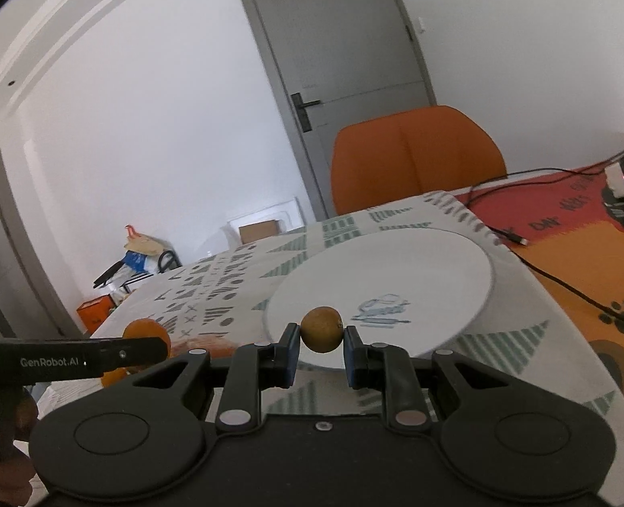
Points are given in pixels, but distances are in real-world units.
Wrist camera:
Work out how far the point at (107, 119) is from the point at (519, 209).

2.28 m.

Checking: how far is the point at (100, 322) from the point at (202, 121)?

1.84 m.

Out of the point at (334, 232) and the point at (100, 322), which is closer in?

The point at (334, 232).

